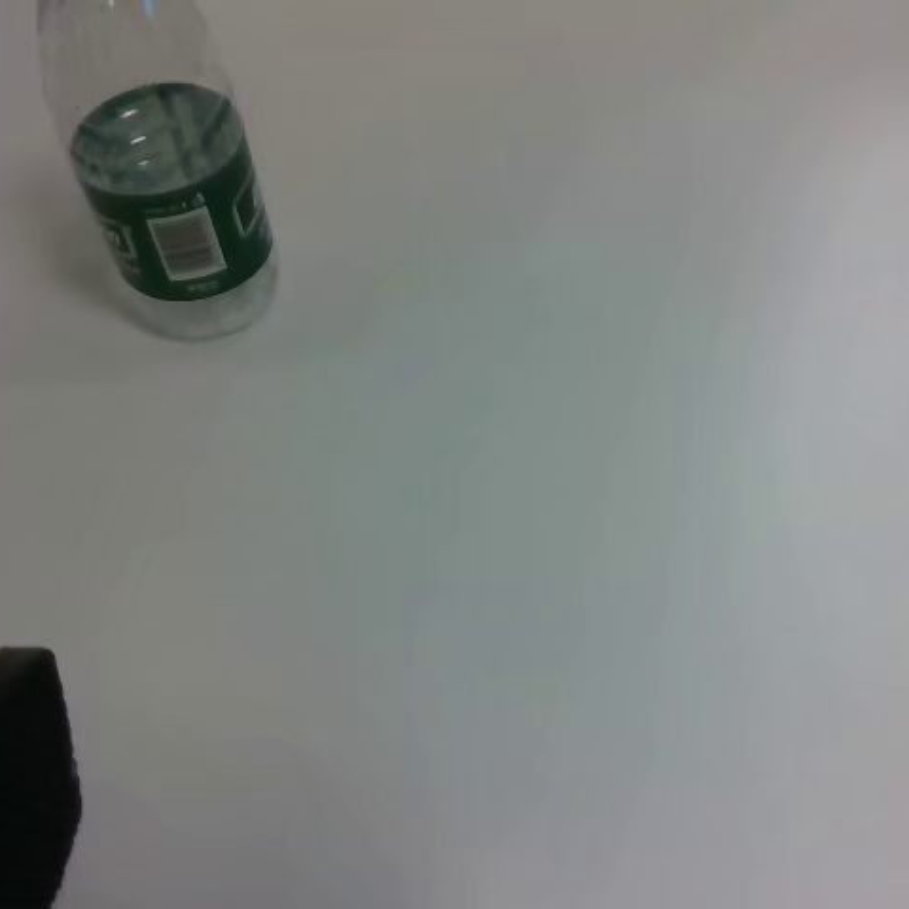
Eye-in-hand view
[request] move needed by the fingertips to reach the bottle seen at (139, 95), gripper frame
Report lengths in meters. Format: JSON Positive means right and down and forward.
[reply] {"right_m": -0.127, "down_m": -0.041, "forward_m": 0.293}
